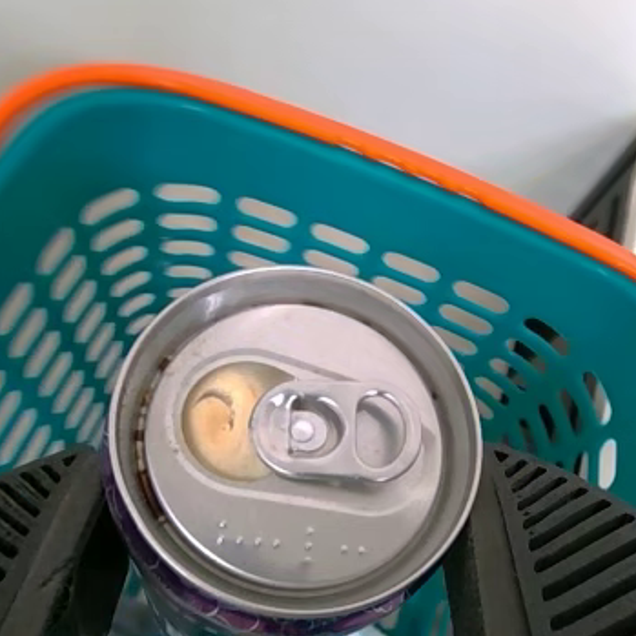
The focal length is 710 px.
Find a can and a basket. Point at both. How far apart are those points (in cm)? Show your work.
Can: at (290, 449), depth ~ 10.4 cm
Basket: at (112, 186), depth ~ 28.3 cm
Offset in the image plane ~ 12.4 cm
Depth offset = 28.3 - 10.4 = 17.9 cm
Distance = sqrt(offset in the image plane**2 + depth offset**2) = sqrt(12.4**2 + 17.9**2) = 21.8 cm
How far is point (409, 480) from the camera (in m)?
0.107
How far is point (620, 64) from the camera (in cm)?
36.2
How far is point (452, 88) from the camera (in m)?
0.404
